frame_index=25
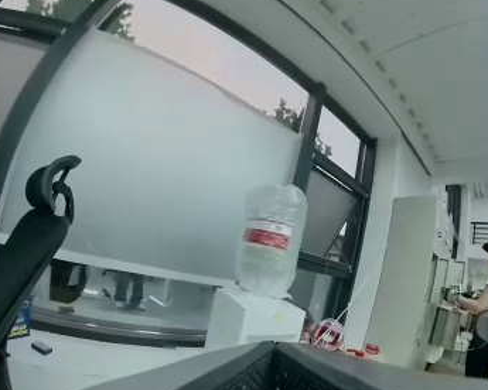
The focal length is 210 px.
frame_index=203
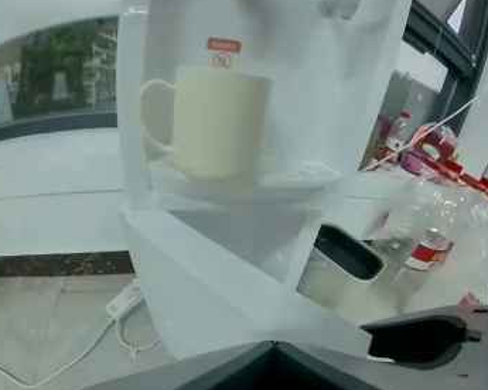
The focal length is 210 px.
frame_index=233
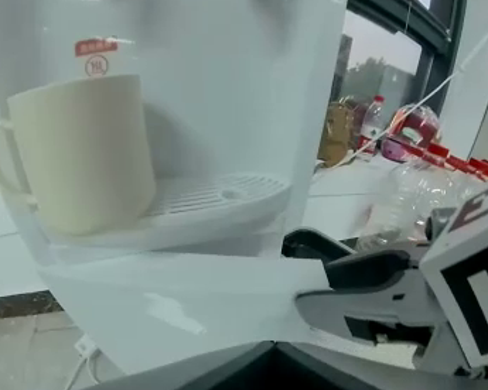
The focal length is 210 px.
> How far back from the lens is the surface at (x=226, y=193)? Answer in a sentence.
From the viewpoint of this photo, the surface at (x=226, y=193) is 0.6 feet away.
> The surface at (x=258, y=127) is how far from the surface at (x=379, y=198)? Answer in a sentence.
A straight line from the surface at (x=379, y=198) to the surface at (x=258, y=127) would be 2.2 feet long.
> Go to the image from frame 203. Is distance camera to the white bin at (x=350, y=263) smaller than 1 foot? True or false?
False
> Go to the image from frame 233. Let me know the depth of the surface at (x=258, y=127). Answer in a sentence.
The surface at (x=258, y=127) appears at a camera distance of 0.7 feet.
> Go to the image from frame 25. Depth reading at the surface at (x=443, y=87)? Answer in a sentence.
From the lens, the surface at (x=443, y=87) is about 4.8 feet away.
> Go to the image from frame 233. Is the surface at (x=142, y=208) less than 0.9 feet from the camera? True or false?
True
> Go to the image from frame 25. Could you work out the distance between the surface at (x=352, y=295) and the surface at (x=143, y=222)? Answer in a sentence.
Taking depth into account, the surface at (x=352, y=295) and the surface at (x=143, y=222) are 5.9 feet apart.
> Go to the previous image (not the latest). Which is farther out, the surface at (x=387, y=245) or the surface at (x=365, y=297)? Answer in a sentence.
Comparing how far the surface at (x=387, y=245) and the surface at (x=365, y=297) are from the camera, the farther is the surface at (x=387, y=245).
